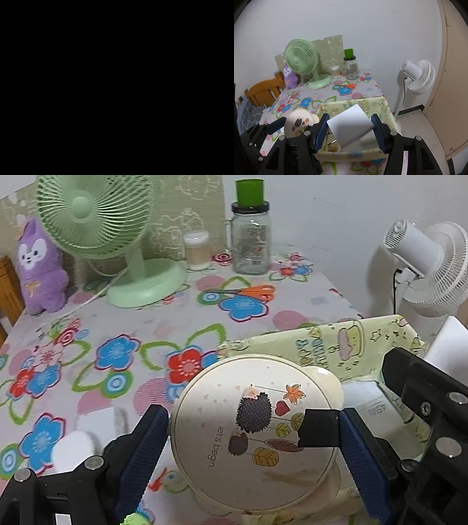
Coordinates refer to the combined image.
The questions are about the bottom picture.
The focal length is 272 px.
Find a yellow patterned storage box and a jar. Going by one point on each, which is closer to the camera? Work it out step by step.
Yellow patterned storage box: pixel (340, 346), depth ~ 26.0 cm
Jar: pixel (249, 241), depth ~ 48.6 cm
Compare the depths: 26.0 < 48.6
Closer: yellow patterned storage box
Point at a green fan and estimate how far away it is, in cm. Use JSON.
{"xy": [103, 215], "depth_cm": 31.7}
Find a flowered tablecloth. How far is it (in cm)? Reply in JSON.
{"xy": [142, 346], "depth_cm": 38.4}
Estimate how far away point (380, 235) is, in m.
0.713
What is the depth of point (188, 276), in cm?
54.3
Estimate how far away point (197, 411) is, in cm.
11.4
